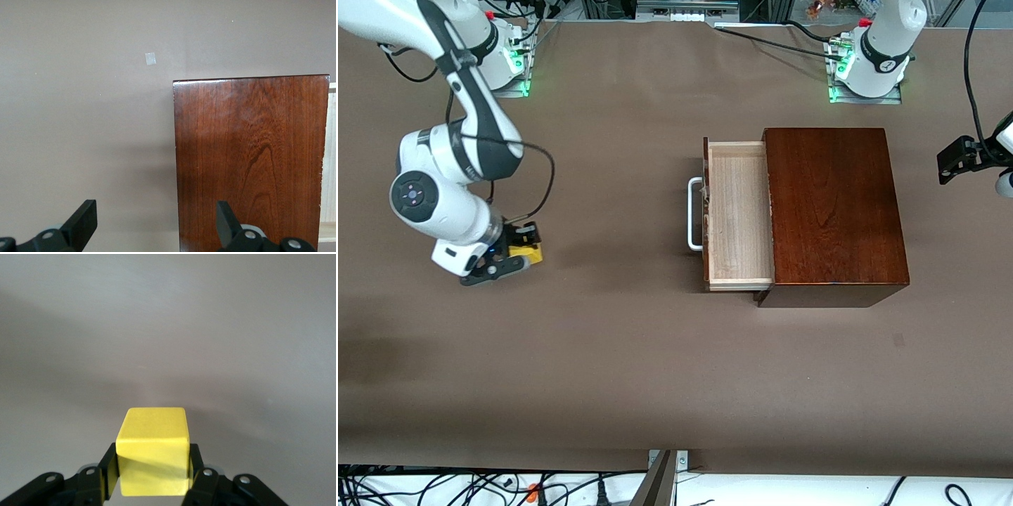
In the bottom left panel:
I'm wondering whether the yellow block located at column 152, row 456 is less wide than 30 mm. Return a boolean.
False

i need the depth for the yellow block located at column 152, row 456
~0.135 m

